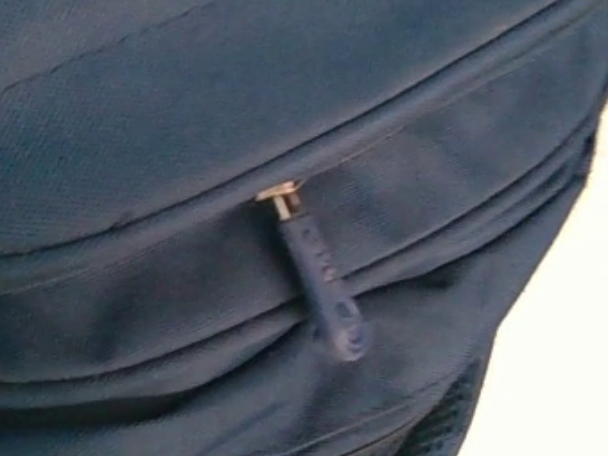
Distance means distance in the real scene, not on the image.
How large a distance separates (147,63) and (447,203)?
8.1 centimetres

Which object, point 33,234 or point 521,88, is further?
point 521,88

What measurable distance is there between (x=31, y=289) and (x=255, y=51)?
63 millimetres

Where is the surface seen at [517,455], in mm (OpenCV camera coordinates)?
(83, 89, 285)

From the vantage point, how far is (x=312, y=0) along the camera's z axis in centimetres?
14.4

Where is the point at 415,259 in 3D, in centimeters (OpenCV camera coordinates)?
(2.6, 0.7, 16.9)

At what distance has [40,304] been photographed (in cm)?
12.6

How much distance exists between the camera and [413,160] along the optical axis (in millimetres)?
167

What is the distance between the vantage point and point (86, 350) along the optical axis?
5.12 inches

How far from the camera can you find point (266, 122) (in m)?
0.14

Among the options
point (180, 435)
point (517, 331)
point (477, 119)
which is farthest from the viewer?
point (517, 331)

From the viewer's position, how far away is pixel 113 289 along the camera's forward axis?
5.25 inches

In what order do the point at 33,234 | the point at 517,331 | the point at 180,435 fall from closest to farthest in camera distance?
the point at 33,234, the point at 180,435, the point at 517,331

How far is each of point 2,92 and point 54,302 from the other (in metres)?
0.04

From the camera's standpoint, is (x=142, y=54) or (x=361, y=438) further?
(x=361, y=438)

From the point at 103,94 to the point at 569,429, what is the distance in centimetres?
25.5

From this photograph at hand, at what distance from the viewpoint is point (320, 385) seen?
0.540 ft

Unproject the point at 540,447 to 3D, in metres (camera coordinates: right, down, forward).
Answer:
(0.094, 0.088, 0.292)

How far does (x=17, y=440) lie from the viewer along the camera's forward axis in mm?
127

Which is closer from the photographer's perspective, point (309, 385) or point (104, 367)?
point (104, 367)

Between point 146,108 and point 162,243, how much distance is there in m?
0.03

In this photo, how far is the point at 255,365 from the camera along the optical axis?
0.504 feet

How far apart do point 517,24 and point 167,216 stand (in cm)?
9.4
